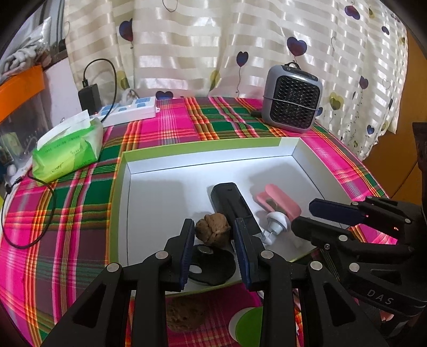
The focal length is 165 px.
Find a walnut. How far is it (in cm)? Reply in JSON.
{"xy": [212, 230], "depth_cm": 11.8}
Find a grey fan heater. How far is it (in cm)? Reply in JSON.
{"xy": [290, 99], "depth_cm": 26.3}
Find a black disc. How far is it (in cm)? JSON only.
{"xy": [213, 265], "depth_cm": 10.5}
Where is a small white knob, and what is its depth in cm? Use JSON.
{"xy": [274, 224], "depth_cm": 13.7}
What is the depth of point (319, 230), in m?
0.102
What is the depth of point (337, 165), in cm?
24.8
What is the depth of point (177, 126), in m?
0.282
